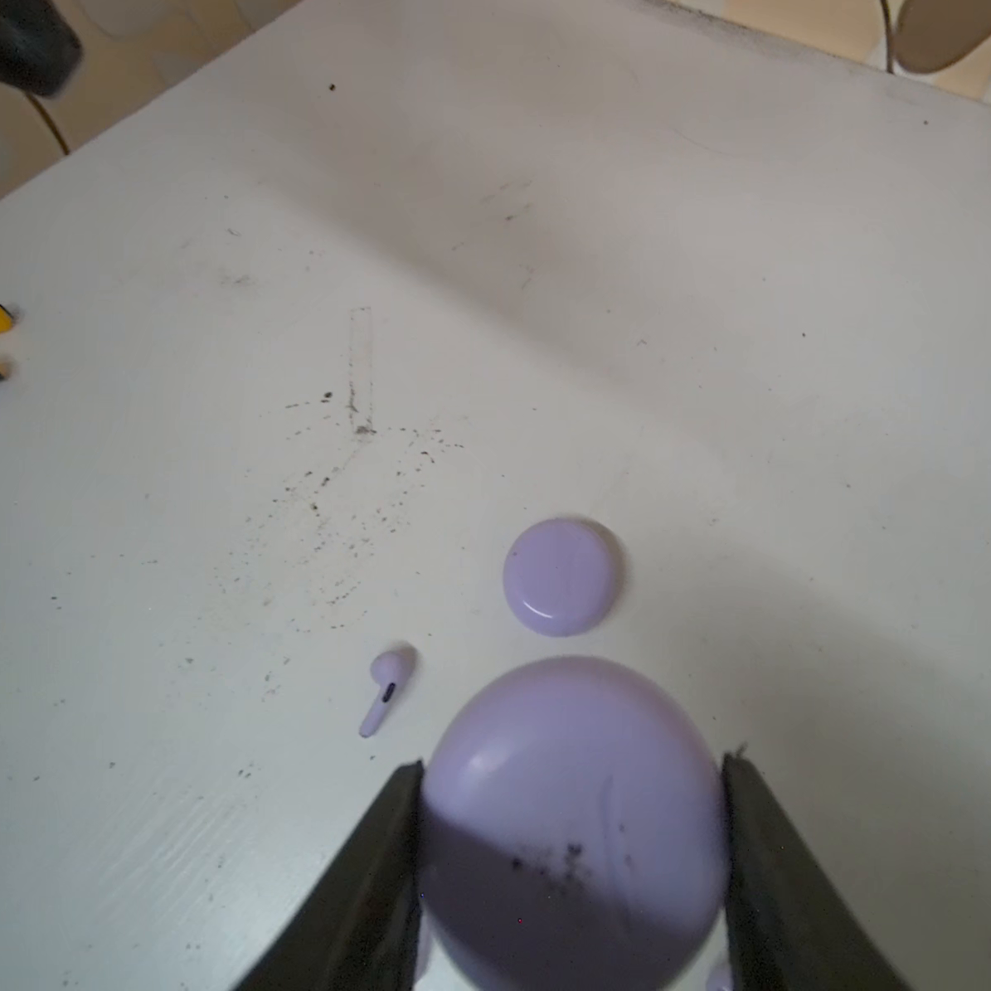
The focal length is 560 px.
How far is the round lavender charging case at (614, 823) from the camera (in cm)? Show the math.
True size ≈ 4.5 cm
Edge pixels: (422, 823), (725, 823)
Apparent size = 725 - 422 = 303 px
Distance from the camera = focal length * true size / apparent size = 560 * 4.5 / 303 = 8.3 cm
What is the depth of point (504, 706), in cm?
8.9
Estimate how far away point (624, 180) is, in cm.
38.1
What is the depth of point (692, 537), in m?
0.27
